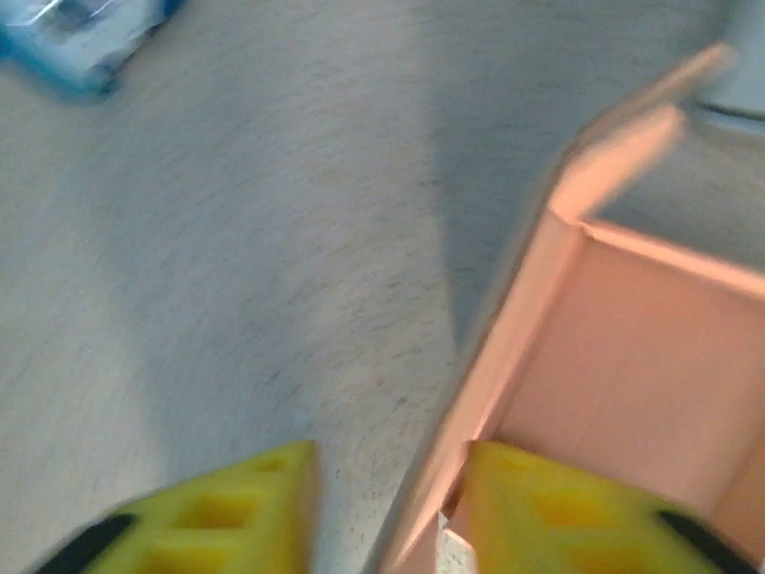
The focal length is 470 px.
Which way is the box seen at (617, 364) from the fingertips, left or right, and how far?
right: 4.3 inches

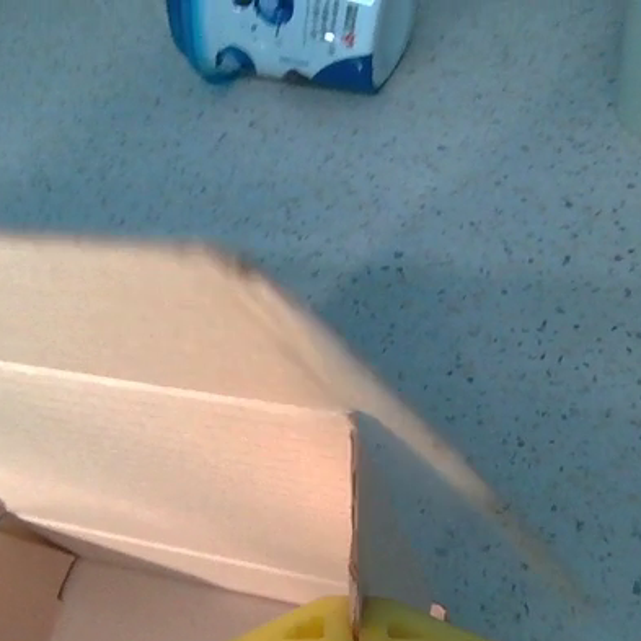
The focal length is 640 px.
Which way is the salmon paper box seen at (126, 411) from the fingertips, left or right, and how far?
left: 1.5 inches

